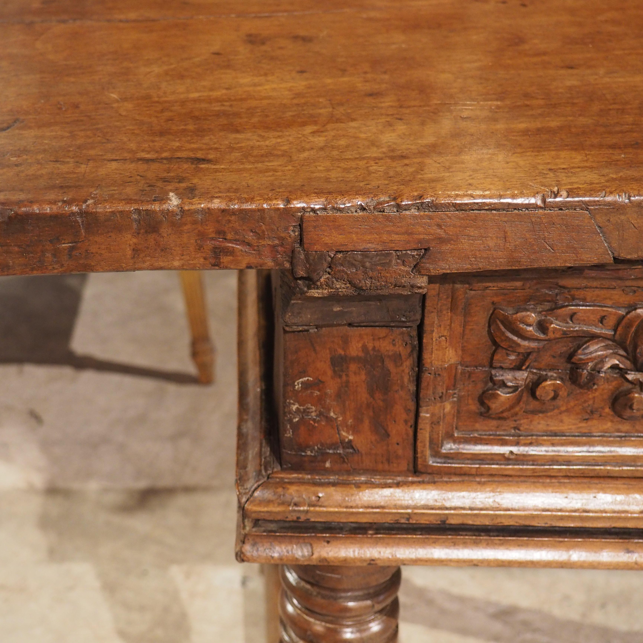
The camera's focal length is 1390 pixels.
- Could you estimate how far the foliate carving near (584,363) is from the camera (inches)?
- 47.8 inches
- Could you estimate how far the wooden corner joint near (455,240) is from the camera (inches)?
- 44.5 inches
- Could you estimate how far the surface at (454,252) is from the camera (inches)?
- 44.7 inches
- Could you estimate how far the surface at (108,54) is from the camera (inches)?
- 52.9 inches
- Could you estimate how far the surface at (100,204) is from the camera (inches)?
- 44.1 inches
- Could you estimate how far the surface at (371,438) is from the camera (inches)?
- 48.8 inches
